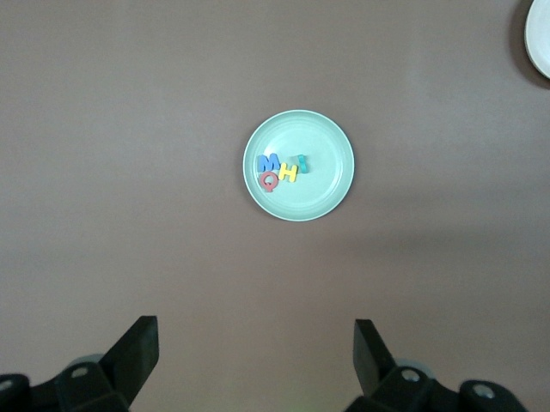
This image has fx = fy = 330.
The estimated depth of the teal letter located at (x=301, y=161) from the camera is 0.607m.
The picture puts the spot at pixel (x=51, y=202) at a depth of 0.644m.
Measured from the camera, the spot at pixel (x=438, y=296) is 0.658m away.
In camera coordinates, the spot at pixel (x=390, y=29) has a depth of 0.592m.
The spot at pixel (x=337, y=65) appears at a camera distance of 0.602m.
